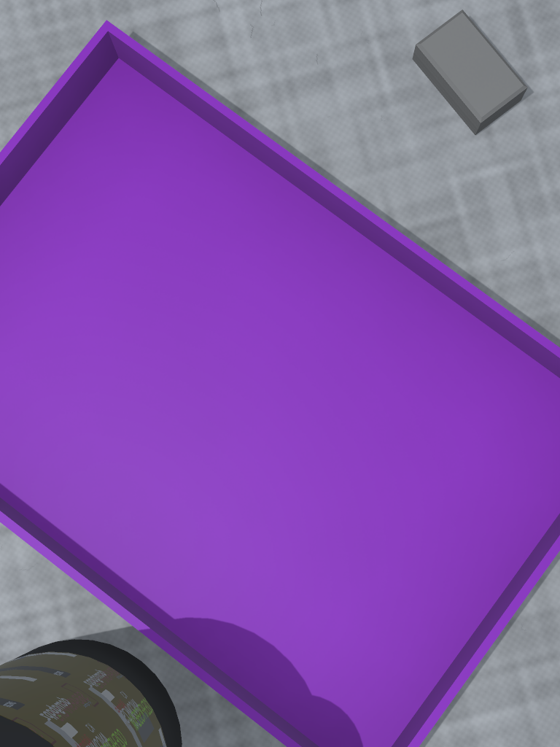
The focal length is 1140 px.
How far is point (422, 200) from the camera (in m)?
0.43
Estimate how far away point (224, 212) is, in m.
0.43
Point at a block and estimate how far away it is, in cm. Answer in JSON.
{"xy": [469, 72], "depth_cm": 41.8}
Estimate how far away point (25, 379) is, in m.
0.42
